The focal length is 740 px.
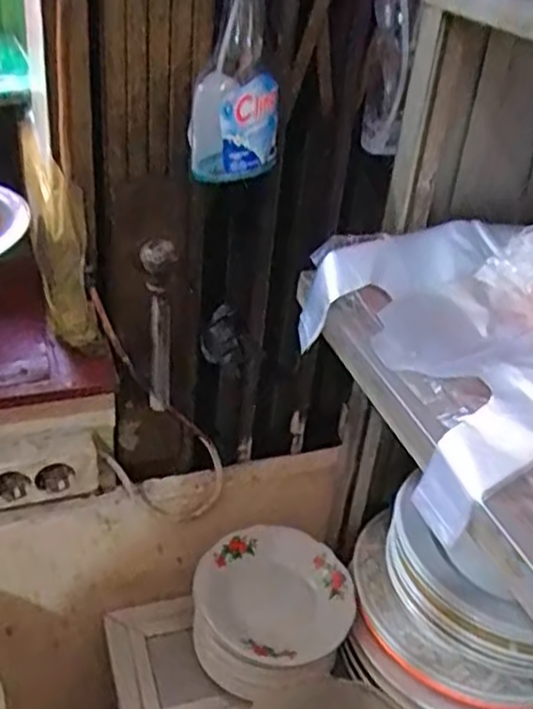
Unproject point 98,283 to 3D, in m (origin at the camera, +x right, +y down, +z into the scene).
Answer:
(-0.152, -0.064, 0.662)

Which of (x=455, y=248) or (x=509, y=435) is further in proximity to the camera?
(x=455, y=248)

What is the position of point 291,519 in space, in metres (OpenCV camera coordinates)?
(0.028, 0.183, 0.832)

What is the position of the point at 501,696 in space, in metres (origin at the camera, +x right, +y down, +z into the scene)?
(0.212, 0.309, 0.682)

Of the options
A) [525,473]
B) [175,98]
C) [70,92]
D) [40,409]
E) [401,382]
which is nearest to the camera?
[525,473]

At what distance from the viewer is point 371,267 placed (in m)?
0.572

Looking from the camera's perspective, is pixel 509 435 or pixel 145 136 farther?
pixel 145 136

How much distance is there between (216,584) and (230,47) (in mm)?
500

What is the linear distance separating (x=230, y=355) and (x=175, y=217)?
18.1 cm

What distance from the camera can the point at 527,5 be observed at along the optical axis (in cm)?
44.9

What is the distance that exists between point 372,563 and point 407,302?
338mm

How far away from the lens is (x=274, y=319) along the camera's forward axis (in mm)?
779

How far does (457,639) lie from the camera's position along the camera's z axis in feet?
2.299

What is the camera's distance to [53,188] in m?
0.615

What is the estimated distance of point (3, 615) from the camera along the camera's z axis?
0.780 metres

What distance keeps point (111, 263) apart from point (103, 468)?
9.06 inches

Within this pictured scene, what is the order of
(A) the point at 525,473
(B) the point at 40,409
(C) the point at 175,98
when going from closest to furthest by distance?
(A) the point at 525,473, (C) the point at 175,98, (B) the point at 40,409

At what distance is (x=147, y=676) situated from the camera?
29.29 inches

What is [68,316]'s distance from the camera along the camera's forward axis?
0.684m

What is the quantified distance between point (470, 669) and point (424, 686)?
0.150ft

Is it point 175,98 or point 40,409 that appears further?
point 40,409

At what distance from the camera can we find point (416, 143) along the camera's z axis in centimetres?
57.7

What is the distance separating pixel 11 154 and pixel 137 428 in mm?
351
